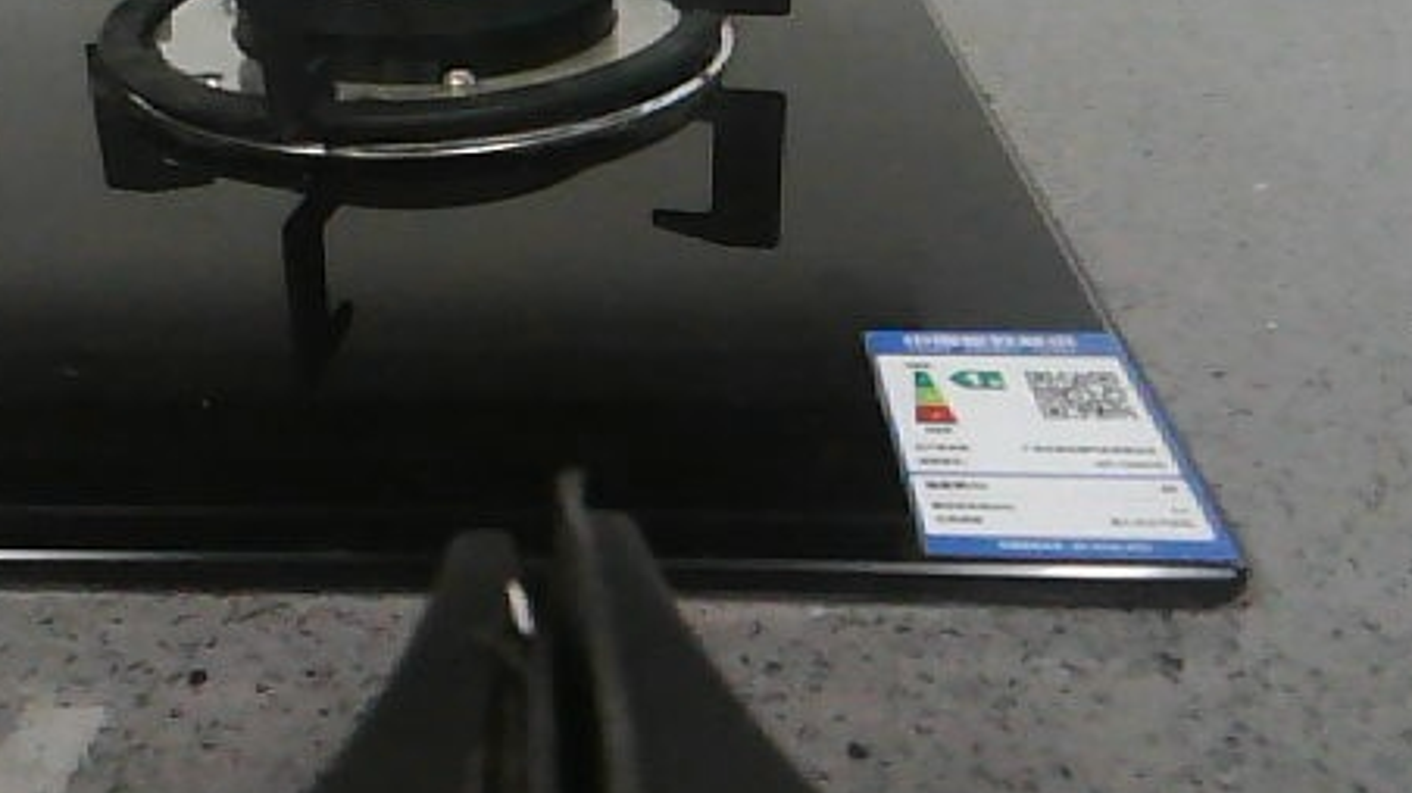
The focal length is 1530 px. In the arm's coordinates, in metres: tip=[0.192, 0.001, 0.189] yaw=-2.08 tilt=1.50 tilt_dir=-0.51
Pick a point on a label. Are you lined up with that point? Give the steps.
Label: pixel (1044, 438)
Going straight down, the gripper lands: below the image
Gap right in the image: about 0.079 m
Gap up in the image: about 0.124 m
Image right, in the arm's axes = (cos(yaw), sin(yaw)) = (cos(-2.08), sin(-2.08)) = (-0.487, -0.873)
Image up, in the arm's axes = (-sin(yaw), cos(yaw)) = (0.873, -0.487)
Move = gap right * image right + gap up * image up = 0.079 * (-0.487, -0.873) + 0.124 * (0.873, -0.487) = (0.070, -0.129) m
New position = tip + move = (0.192, 0.001) + (0.070, -0.129) = (0.262, -0.128) m
Distance to move = sqrt(0.070^2 + (-0.129)^2) = 0.147 m
Lined up (within 0.02 m)? 0.147 >= 0.02, so no
